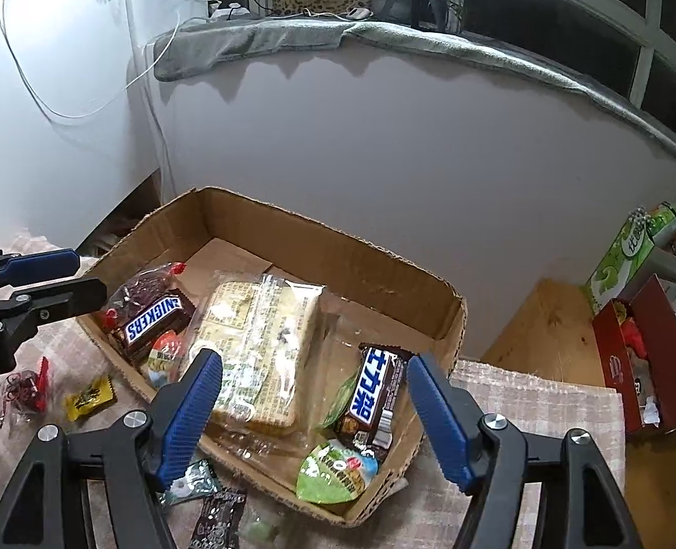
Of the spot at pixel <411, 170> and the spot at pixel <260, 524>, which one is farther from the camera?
spot at pixel <411, 170>

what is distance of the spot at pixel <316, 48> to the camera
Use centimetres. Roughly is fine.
44

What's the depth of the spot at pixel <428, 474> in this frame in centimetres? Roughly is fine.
18

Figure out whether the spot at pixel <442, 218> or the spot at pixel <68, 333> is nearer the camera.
spot at pixel <68, 333>

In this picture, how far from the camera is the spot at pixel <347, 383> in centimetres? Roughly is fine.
20

